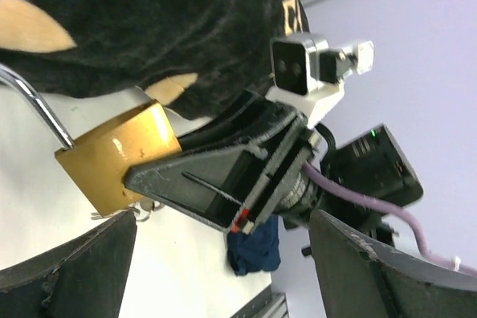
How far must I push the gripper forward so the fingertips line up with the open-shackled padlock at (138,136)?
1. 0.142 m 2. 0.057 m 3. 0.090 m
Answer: 2
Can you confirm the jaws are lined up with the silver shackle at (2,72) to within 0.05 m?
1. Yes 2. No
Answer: 2
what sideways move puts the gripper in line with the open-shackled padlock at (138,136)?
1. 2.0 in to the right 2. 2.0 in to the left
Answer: 2
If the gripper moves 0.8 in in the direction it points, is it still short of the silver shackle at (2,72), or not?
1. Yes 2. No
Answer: 1
